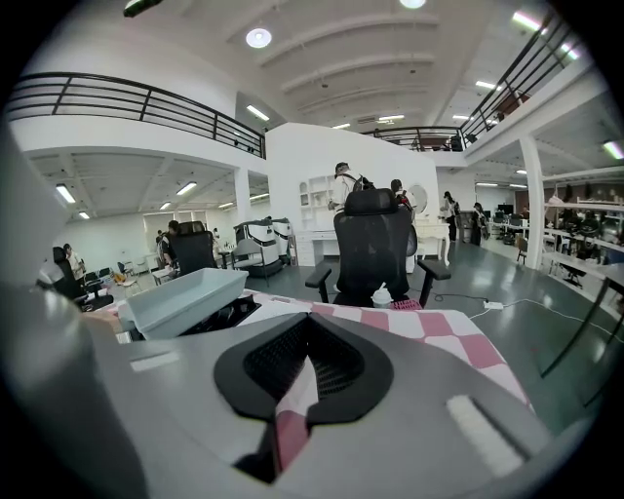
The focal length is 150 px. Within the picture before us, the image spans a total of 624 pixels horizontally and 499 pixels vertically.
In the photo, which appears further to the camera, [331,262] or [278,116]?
[278,116]

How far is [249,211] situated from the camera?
332.1 centimetres

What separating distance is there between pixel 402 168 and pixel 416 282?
7.497ft

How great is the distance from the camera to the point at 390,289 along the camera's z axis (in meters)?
0.904

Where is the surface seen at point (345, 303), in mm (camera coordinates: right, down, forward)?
(233, 389, 919)

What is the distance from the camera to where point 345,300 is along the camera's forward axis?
3.130 ft

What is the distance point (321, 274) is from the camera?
2.666ft

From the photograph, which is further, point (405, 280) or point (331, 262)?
point (331, 262)

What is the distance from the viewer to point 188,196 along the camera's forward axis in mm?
4618

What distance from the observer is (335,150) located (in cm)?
299.0

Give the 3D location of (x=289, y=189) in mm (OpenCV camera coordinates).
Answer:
(-536, -1397, 3566)

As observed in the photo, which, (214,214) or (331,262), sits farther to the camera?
(214,214)

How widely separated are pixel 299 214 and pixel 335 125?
6.487 meters

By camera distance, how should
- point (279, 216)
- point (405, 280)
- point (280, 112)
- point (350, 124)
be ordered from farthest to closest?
point (350, 124) > point (280, 112) > point (279, 216) > point (405, 280)

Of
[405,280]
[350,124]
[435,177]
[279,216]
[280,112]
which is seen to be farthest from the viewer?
[350,124]

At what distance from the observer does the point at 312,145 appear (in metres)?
3.174

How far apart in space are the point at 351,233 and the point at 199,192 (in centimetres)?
593.9

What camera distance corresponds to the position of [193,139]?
1.931 m

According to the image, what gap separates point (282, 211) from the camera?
3.735 m

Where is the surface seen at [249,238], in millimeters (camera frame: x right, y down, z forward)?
(-1126, -119, 2591)

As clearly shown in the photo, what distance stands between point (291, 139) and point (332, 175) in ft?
5.327

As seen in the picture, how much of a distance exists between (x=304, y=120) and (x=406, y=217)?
321.25 inches

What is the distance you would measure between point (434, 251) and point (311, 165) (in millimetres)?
3395
